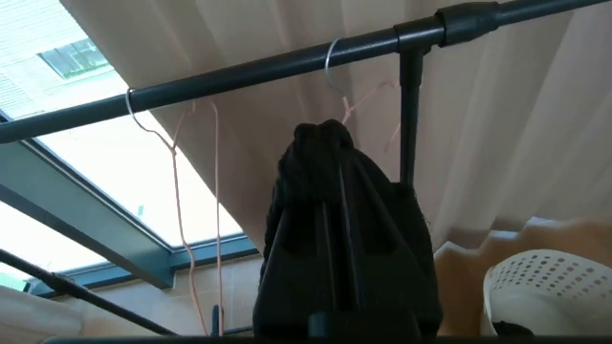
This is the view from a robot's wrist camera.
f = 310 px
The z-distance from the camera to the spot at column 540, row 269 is 104 cm.
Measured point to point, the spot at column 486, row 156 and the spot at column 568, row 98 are 19 cm apart.
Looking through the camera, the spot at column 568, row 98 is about 62 cm away.
